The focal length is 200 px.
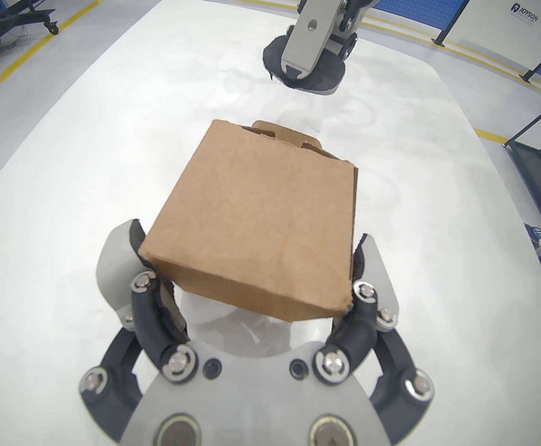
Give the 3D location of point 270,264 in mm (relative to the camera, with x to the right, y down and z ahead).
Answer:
(4, 14, 75)

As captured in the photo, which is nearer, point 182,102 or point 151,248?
point 151,248

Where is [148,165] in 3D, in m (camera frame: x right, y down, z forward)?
(-0.101, -0.057, 0.184)

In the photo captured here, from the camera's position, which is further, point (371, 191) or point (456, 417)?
point (371, 191)

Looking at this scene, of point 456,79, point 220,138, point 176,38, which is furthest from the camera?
point 456,79

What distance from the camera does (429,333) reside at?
14.9 cm

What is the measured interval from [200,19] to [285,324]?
0.50 meters

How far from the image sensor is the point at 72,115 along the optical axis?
20.0cm

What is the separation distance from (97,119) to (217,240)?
0.23 m

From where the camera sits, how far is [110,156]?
18.2cm

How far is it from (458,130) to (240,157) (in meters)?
0.42

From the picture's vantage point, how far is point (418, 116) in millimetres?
300

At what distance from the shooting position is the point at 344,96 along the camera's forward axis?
0.29 metres

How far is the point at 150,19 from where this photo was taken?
317 mm

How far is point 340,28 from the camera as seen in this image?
0.446ft

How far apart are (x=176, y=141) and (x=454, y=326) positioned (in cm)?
30.1

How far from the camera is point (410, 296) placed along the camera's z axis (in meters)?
0.16

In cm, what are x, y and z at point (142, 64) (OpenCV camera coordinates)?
(-15.5, -21.7, 25.6)

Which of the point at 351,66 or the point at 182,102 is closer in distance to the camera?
the point at 182,102

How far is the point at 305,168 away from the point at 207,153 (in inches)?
1.90

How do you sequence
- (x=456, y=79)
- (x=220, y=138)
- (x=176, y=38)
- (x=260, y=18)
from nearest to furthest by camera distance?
(x=220, y=138) → (x=176, y=38) → (x=260, y=18) → (x=456, y=79)

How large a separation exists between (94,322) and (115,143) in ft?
0.53

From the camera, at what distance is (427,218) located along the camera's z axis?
205 mm
